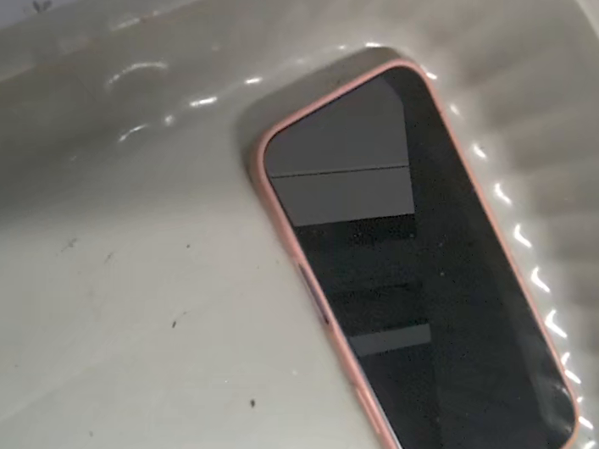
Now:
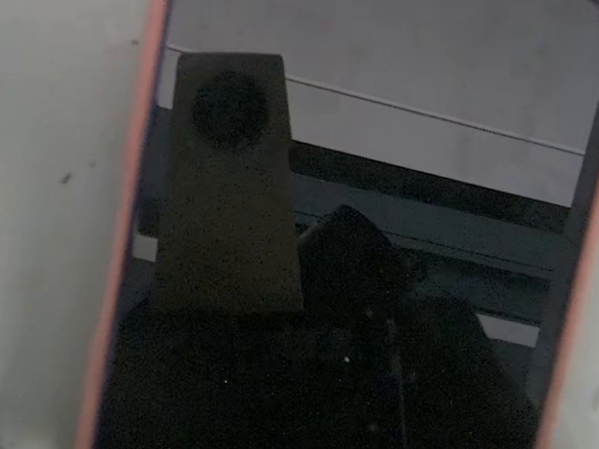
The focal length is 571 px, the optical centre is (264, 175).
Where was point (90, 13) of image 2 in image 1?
[184, 233]
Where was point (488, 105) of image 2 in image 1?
[362, 209]
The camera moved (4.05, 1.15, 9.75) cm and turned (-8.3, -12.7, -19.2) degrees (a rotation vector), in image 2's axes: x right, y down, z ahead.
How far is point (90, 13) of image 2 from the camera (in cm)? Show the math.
In image 1: (184, 233)
Lens distortion: small, but non-square pixels can throw off triangulation
Depth by eye ≈ 8.5 cm
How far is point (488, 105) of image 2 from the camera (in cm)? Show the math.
In image 1: (362, 209)
Lens distortion: small
With the camera's turn undone = (362, 209) rotated by (8.3, 12.7, 19.2) degrees = (493, 181)
Parallax in y = 181 - 105 = 76 px
Pixels from centre = 181 - 175 = 6 px
Depth = (focal length * move down - pixels from centre * move ahead) / parallax = (571 * 1.15 - 6 * 9.75) / 76 = (656.65 - 58.5) / 76 = 598.15 / 76 = 7.9 cm
